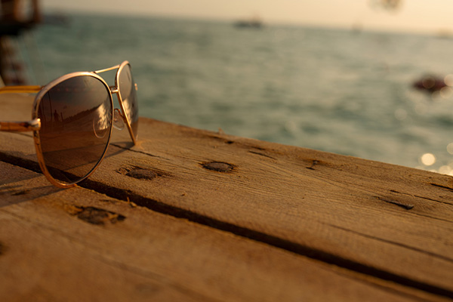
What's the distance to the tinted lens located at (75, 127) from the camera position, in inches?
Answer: 9.3 in
